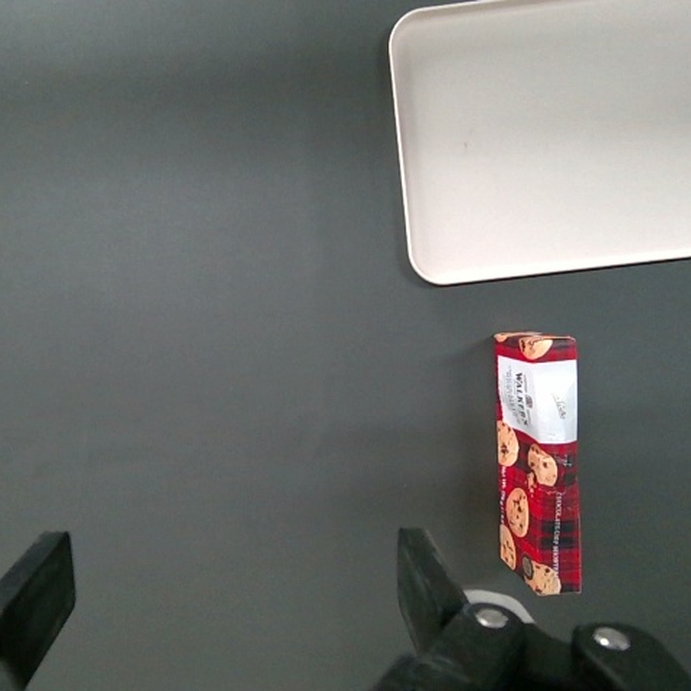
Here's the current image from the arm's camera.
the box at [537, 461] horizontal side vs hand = Right
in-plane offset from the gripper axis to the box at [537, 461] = 0.252m right and 0.099m down
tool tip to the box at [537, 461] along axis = 0.320m
